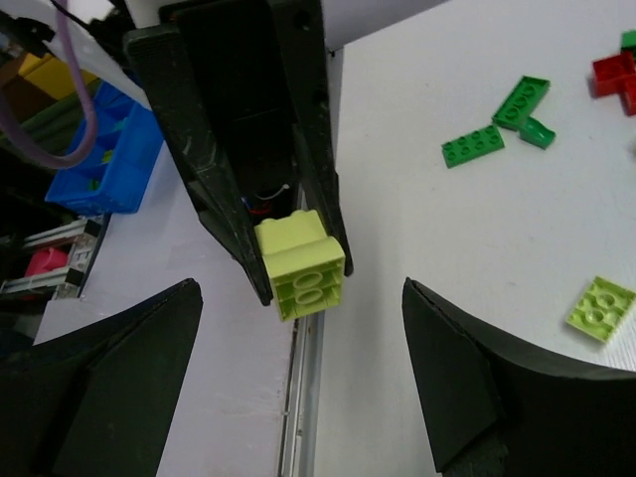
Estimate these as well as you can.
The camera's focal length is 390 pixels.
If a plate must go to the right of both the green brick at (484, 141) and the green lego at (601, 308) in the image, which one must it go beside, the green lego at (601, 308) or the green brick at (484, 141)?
The green lego
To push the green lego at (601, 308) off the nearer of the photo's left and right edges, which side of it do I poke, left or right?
Left
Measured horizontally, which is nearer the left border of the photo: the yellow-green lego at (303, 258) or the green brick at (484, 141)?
The yellow-green lego
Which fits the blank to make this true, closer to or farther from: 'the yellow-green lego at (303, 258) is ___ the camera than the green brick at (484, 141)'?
Closer to
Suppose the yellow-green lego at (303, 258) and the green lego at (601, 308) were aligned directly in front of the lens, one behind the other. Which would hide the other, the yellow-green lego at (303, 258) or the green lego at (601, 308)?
The yellow-green lego
